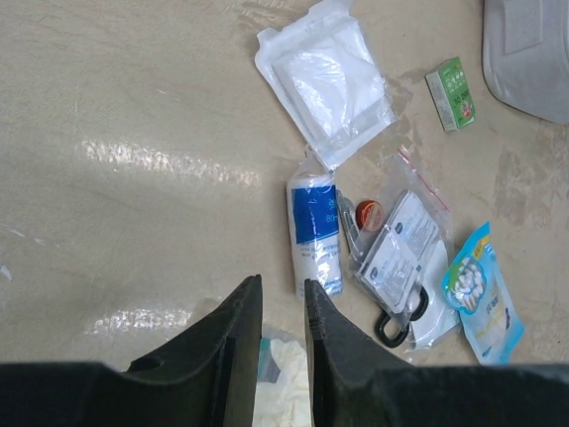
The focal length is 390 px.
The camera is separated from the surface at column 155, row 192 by 22.6 cm.
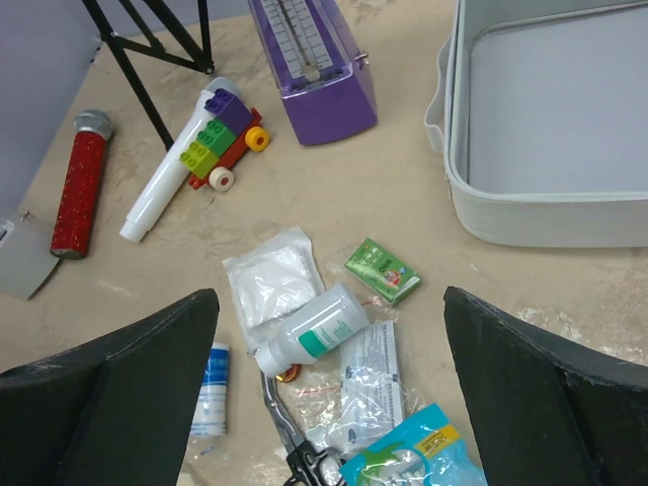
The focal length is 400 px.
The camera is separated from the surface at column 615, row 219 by 26.4 cm.
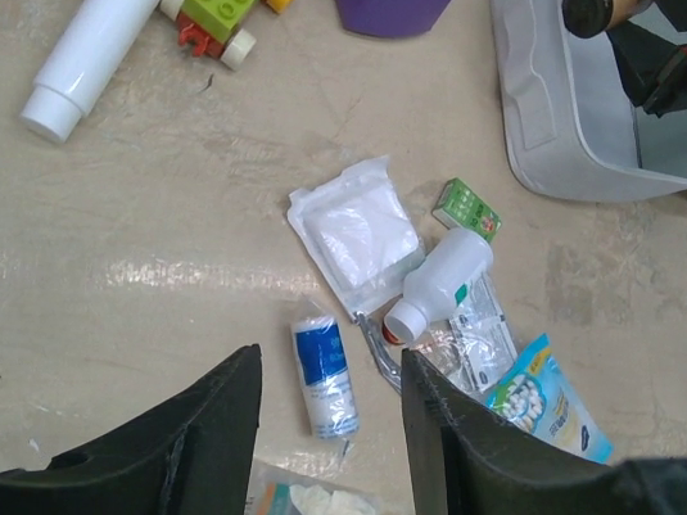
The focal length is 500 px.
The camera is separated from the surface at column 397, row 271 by 39.6 cm.
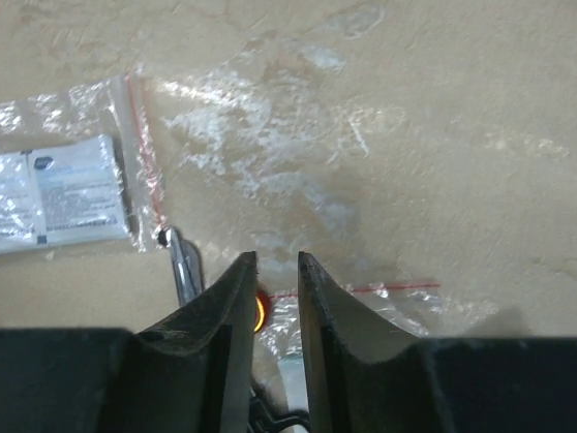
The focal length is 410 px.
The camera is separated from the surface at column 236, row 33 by 19.2 cm.
